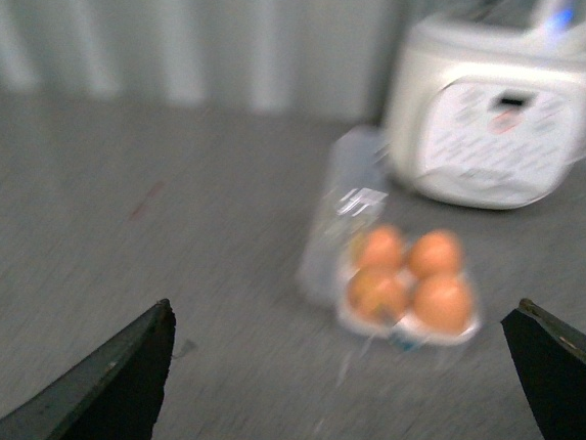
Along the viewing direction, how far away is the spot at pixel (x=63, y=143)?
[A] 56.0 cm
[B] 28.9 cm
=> A
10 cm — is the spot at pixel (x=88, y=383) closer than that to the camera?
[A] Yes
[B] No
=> A
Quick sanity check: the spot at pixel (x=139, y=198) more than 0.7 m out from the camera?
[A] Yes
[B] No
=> B
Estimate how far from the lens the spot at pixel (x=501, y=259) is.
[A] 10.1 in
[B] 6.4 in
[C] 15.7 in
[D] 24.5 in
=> C
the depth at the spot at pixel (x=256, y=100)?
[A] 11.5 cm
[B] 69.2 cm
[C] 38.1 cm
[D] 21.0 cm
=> B
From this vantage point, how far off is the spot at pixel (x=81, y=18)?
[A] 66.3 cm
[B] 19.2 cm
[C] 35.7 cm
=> A
